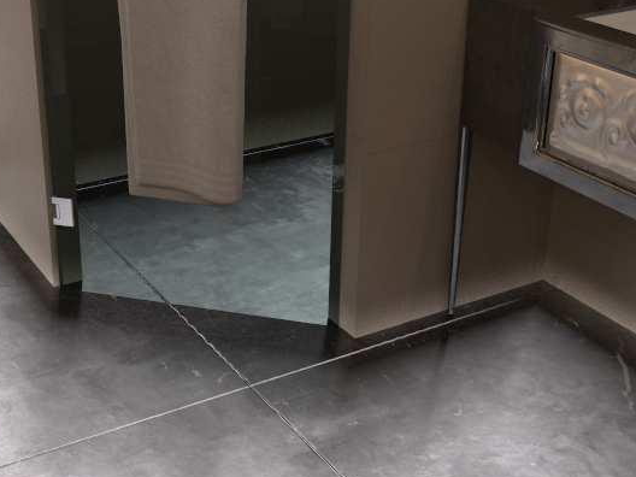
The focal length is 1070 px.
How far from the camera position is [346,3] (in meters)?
4.74

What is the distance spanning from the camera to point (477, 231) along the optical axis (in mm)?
2798

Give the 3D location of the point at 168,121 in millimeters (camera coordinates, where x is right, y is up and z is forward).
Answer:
(-357, 280, 2518)

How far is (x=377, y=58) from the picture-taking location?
2.40 m

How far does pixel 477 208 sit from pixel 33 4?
1.23 meters

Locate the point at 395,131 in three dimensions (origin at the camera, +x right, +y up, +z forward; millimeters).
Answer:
(182, 251, 2514)

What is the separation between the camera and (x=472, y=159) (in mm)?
2686

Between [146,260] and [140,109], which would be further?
[146,260]

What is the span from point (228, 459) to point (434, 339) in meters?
0.70

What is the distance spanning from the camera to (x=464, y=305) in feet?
9.42

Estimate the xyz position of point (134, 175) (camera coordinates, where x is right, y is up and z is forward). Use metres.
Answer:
(-0.46, 0.16, 2.63)

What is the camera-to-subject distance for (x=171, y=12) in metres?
2.39

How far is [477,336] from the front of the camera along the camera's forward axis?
2.73 metres

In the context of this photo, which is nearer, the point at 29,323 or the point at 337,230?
the point at 29,323

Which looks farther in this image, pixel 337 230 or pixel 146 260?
pixel 146 260

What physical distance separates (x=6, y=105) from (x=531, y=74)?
4.80ft

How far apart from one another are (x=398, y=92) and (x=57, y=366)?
104 centimetres

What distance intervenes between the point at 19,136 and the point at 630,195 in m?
1.62

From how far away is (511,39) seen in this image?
238 centimetres

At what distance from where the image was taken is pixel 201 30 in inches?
93.4

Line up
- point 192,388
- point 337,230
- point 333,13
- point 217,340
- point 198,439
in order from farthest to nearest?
point 333,13, point 337,230, point 217,340, point 192,388, point 198,439

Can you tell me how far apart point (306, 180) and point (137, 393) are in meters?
3.04

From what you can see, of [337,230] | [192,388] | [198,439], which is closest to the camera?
[198,439]
